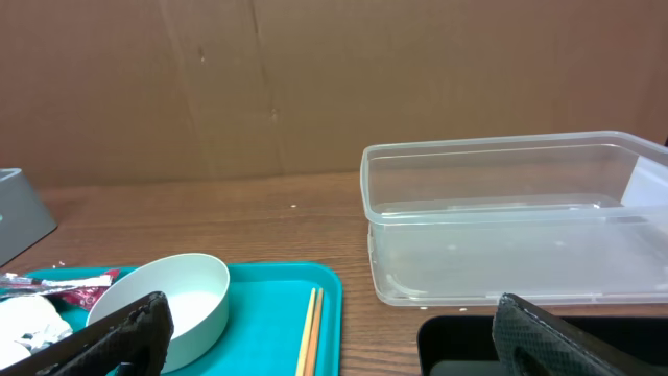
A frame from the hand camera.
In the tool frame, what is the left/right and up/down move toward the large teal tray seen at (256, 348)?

left: 68 millimetres, then down: 188 millimetres

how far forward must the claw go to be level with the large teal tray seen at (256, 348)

about 144 millimetres

